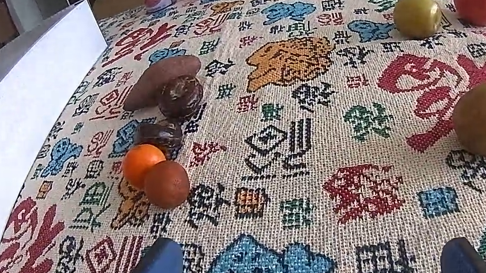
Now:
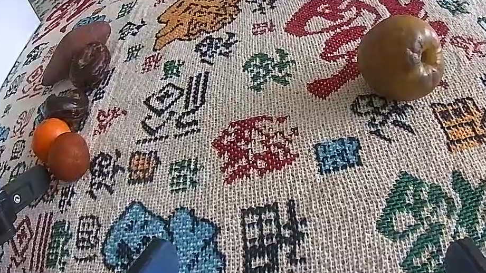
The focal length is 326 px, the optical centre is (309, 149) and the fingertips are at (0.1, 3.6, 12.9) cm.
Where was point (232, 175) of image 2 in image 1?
[345, 216]
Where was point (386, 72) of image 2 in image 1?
[480, 132]
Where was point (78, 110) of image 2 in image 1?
[174, 140]
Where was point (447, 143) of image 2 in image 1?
out of view
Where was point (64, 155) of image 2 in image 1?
[167, 182]
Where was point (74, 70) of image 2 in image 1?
[164, 100]
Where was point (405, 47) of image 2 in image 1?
out of view
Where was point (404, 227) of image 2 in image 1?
out of view
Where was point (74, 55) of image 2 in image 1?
[164, 85]
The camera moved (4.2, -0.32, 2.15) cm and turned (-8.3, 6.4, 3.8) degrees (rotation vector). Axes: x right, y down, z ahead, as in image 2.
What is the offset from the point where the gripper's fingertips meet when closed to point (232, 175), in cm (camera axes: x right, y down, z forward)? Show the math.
Match in image 1: (345, 216)
Lens distortion: small
With the camera's turn undone = (345, 216) rotated by (8.3, -6.4, -3.8) degrees = (311, 166)
Disparity in x = 311 - 232 = 79 px
Pixels from centre = 311 - 309 = 2 px
Depth = (focal length * move right - pixels from centre * move ahead) / disparity = (326 * 4.2 - 2 * 2.15) / 79 = (1369.2 - 4.3) / 79 = 1364.9 / 79 = 17.3 cm
Right of the camera = (x - centre x) * depth / focal length = (232 - 309) * 17.3 / 326 = -4.1 cm
Down from the camera = (y - centre y) * depth / focal length = (175 - 149) * 17.3 / 326 = 1.4 cm
Offset = (right, down, depth) - fingertips = (-4.1, 1.4, 17.3) - (0.1, 3.6, 12.9) = (-4.2, -2.2, 4.4) cm
If I closed now, would that point be between the fingertips? no
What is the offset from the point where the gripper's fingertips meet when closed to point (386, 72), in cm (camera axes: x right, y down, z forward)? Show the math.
Match in image 1: (480, 132)
Lens distortion: too large to triangulate
Depth by eye ~ 16.5 cm
Right of the camera ~ 4.1 cm
Down from the camera ~ -4.0 cm
Offset = (right, down, depth) - fingertips = (4.1, -4.0, 16.5) - (0.1, 3.6, 12.9) = (4.0, -7.6, 3.6) cm
If I closed now, would that point be between the fingertips? no
